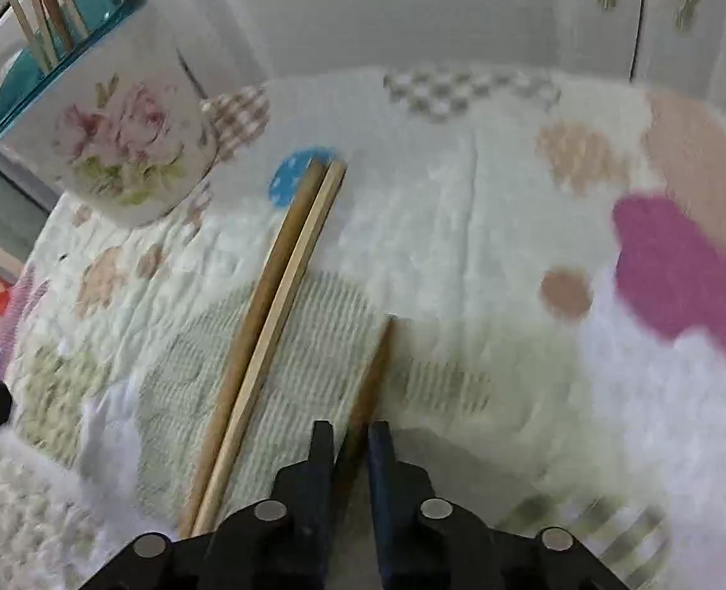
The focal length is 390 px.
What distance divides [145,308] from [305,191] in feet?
0.329

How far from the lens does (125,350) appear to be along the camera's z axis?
6.65 inches

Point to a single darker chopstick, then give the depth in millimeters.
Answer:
[374, 367], 137 millimeters

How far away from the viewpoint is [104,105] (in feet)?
0.455

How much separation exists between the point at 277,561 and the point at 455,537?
0.036 metres

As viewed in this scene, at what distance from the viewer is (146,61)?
5.76 inches

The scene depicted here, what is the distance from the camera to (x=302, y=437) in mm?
130

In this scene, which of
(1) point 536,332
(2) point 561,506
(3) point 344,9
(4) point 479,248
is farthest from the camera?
(3) point 344,9

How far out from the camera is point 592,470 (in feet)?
0.334

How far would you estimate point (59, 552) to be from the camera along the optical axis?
12.3 cm

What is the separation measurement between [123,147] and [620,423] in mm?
246

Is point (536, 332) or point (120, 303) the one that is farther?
point (120, 303)

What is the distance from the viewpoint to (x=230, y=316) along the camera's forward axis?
6.37 inches

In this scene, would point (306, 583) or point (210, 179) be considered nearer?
point (306, 583)

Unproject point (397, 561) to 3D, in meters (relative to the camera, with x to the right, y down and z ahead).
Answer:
(0.008, 0.052, 0.064)

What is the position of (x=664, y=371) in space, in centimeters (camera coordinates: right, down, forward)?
(11.1, 2.4, 10.9)

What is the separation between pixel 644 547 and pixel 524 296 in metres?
0.102

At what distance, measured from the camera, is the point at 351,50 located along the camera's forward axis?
30.8cm
